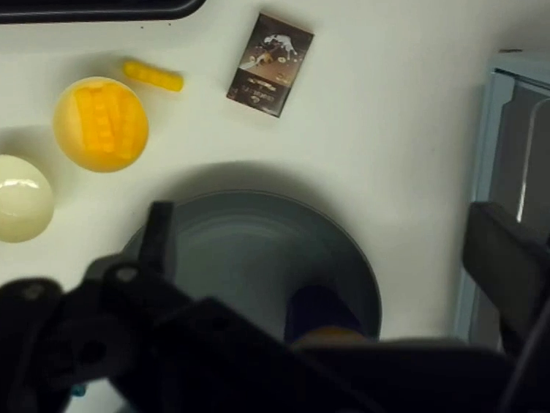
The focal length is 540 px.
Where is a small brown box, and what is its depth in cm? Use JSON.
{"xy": [271, 65], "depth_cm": 43.8}
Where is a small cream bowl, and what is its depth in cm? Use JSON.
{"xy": [66, 131], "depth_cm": 44.5}
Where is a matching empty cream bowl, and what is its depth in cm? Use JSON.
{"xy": [8, 209], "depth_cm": 49.0}
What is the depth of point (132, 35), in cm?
45.6
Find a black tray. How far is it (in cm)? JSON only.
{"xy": [37, 11], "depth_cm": 42.8}
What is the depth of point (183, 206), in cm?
46.7
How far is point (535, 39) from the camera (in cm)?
44.4
